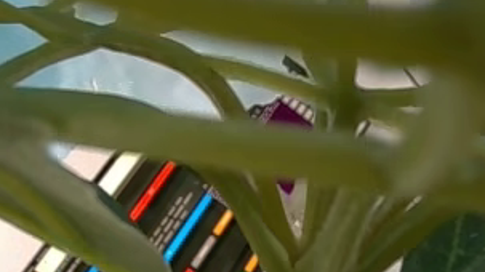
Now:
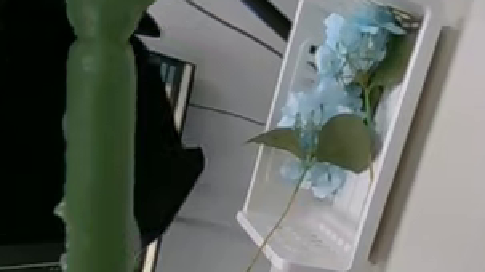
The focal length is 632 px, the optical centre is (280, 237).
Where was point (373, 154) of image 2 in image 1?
out of view
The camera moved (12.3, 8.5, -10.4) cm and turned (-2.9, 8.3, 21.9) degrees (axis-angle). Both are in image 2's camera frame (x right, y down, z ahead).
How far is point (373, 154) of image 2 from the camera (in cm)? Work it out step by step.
In image 1: out of view, so can't triangulate
Estimated depth: about 83.4 cm
